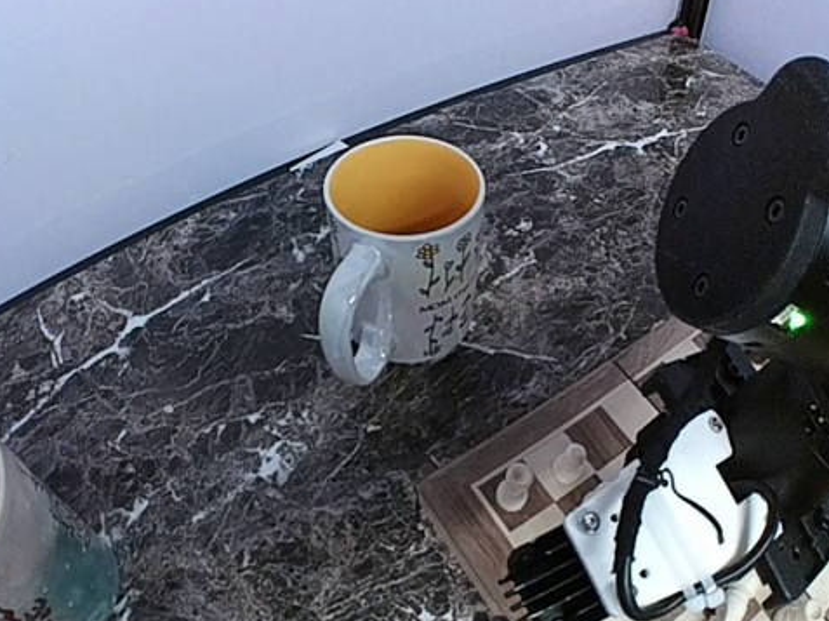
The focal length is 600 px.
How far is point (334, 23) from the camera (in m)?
0.47
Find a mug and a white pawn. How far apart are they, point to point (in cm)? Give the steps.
Mug: at (405, 193), depth: about 35.7 cm
White pawn: at (513, 489), depth: about 29.1 cm
Difference in the image plane: about 17.2 cm
Depth difference = 35.7 - 29.1 = 6.6 cm
Straight-line distance = sqrt(difference in the image plane^2 + depth difference^2) = sqrt(17.2^2 + 6.6^2) = 18.4 cm
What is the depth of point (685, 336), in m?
0.35
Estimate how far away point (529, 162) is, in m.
0.50
